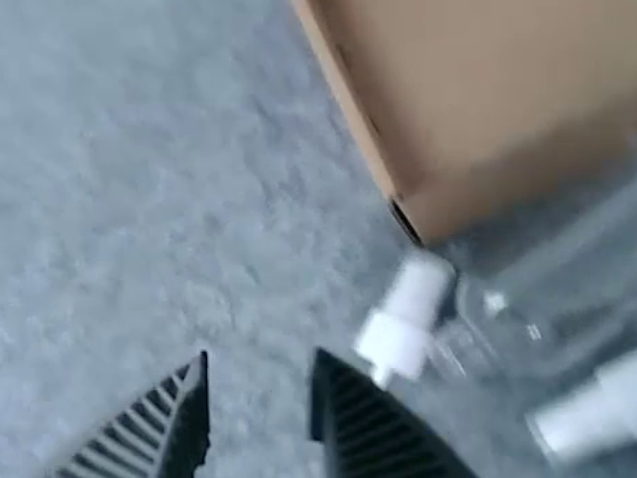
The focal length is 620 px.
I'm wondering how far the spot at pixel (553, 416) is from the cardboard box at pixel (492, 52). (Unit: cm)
13.1 cm

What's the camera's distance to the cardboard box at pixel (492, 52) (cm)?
24.0 cm

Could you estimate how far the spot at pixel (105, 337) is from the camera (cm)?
24.4 cm

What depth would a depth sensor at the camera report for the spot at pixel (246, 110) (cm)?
25.8 cm

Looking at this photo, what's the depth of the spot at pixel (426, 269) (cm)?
21.6 cm

